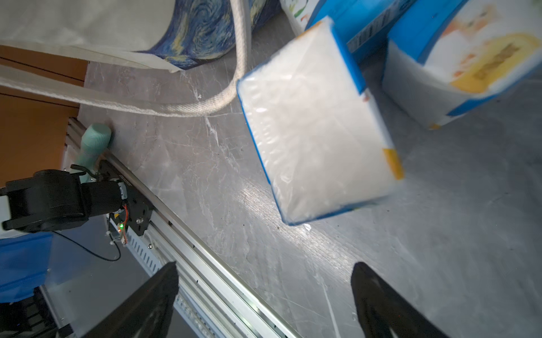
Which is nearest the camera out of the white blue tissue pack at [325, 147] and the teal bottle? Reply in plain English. The white blue tissue pack is closer.
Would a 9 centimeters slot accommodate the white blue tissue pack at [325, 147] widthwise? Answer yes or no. Yes.
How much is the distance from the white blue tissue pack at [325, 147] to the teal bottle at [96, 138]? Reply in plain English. The distance is about 49.8 centimeters.
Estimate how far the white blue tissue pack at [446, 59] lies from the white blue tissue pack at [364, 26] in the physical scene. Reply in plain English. It's about 5.4 centimeters.
